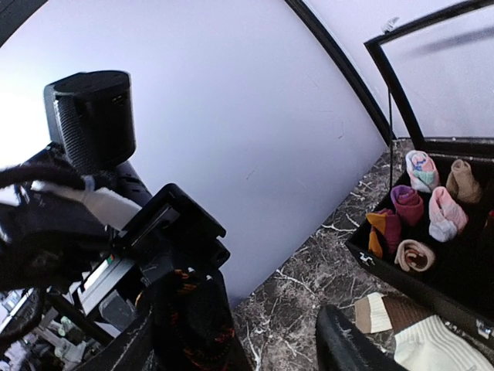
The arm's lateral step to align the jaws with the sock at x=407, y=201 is 10.7 in right.
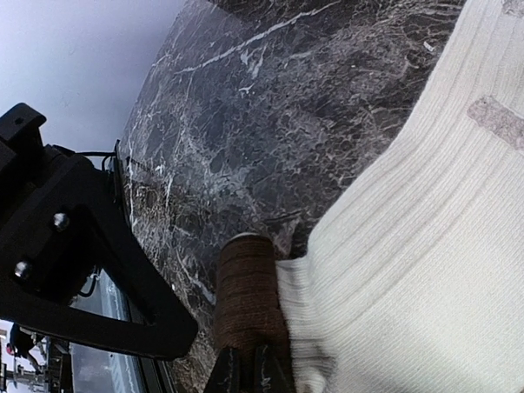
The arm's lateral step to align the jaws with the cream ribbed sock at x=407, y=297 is 1.7 in right.
